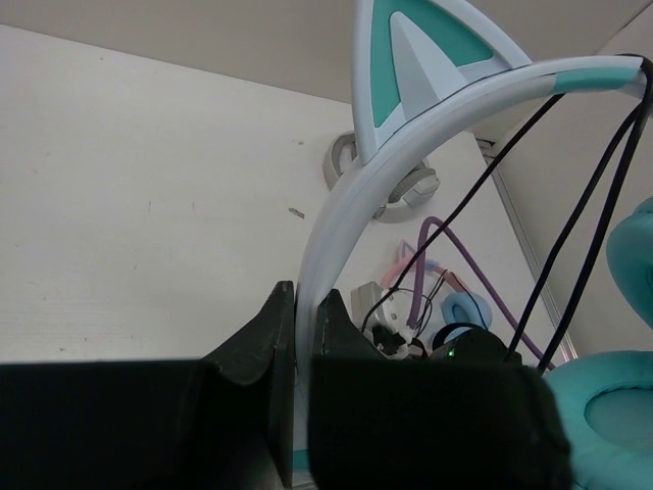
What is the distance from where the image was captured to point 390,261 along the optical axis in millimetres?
738

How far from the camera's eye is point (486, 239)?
884 mm

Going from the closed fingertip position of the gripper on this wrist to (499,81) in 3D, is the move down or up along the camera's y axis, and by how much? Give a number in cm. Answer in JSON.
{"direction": "up", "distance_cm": 6.1}

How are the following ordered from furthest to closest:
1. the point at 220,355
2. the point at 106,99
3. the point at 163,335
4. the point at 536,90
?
the point at 106,99 → the point at 163,335 → the point at 536,90 → the point at 220,355

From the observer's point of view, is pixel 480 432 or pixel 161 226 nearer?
pixel 480 432

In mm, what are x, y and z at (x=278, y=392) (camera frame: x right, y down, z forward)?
(-9, 26, 71)

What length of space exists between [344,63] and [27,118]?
21.83 inches

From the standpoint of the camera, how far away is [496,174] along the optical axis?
1028 mm

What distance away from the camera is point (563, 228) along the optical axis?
0.86m

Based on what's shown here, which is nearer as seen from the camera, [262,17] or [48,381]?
[48,381]

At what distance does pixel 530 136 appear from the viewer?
1026mm

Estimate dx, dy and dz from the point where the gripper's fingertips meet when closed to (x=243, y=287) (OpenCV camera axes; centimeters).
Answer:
(-11.8, 4.1, 44.8)

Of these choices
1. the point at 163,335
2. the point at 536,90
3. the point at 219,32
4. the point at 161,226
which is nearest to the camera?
the point at 536,90

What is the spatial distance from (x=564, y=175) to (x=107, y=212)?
94.3 centimetres

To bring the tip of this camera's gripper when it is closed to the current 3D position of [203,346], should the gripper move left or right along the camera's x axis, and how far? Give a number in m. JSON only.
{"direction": "left", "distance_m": 0.158}

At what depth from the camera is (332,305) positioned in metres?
0.12

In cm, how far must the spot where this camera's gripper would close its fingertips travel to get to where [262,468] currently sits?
8.2

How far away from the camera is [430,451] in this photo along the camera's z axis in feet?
0.10

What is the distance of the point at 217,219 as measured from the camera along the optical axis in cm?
63.2

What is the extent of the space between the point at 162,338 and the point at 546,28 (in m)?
0.90

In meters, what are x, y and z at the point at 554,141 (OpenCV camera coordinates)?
(0.551, -0.259, 0.959)

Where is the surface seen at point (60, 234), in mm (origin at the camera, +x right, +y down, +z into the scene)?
(-352, -19, 525)

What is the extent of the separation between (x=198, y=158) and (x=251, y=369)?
0.65 metres

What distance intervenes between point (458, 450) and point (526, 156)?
1.14 metres

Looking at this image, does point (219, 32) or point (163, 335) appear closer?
point (163, 335)

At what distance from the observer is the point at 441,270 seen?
2.405 feet
